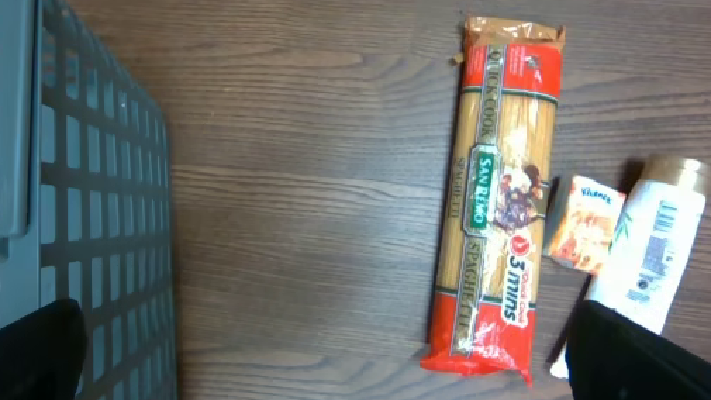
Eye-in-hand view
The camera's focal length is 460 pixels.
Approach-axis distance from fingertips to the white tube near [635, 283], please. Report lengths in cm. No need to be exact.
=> 22 centimetres from the fingertips.
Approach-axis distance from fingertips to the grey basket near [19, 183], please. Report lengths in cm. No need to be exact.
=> 7 centimetres from the fingertips.
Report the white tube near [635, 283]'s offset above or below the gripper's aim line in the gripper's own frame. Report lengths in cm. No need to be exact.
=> Go 18 centimetres down.
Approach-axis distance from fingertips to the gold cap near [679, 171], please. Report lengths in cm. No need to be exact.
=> 26 centimetres from the fingertips.
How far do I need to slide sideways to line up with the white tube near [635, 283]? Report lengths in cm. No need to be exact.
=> 26 centimetres to the right, roughly.
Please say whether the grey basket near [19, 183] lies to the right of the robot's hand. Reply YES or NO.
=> NO
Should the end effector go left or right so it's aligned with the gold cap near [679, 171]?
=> Should be right.
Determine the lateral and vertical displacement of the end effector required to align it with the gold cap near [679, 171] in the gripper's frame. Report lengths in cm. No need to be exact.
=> Move 29 centimetres to the right and 10 centimetres down.
